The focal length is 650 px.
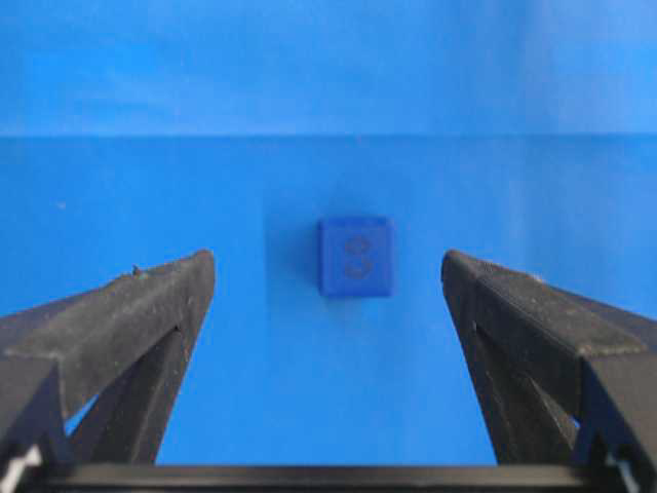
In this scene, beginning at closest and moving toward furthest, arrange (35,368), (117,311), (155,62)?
(35,368) → (117,311) → (155,62)

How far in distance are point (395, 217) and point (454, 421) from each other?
4.63 inches

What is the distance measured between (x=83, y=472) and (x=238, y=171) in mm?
274

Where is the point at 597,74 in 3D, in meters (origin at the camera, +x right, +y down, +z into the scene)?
(0.154, -0.092, 0.358)

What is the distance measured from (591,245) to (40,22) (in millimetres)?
325

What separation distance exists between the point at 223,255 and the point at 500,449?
0.813 feet

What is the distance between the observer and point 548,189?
0.360m

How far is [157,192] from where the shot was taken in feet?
1.165

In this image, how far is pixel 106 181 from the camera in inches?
13.96

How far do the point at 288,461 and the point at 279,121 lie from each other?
18.7 centimetres

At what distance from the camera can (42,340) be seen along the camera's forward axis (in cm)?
10.0

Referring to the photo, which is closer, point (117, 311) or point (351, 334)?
point (117, 311)

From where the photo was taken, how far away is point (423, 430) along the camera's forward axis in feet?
1.184

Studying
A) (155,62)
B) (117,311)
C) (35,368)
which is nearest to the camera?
(35,368)

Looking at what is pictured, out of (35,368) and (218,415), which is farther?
(218,415)

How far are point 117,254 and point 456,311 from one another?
24.7 centimetres

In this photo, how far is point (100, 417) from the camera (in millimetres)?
129

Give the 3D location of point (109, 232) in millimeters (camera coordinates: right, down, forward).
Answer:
(-113, -5, 355)

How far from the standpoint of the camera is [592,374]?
89mm

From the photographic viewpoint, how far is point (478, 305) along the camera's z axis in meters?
0.136

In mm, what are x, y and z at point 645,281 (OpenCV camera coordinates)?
(183, 22, 363)

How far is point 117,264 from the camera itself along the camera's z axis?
35.6 centimetres

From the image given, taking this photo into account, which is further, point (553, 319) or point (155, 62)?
point (155, 62)
